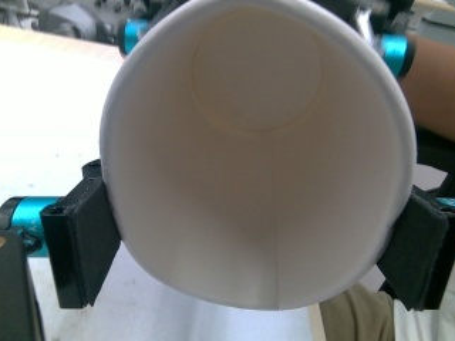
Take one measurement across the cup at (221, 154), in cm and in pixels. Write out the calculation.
Actual span ≈ 8.0 cm
Opposite edges: (101, 154), (415, 154)
Span in pixels = 415 - 101 = 314 px
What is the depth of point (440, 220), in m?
0.069
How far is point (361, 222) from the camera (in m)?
0.087
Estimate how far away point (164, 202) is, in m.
0.104
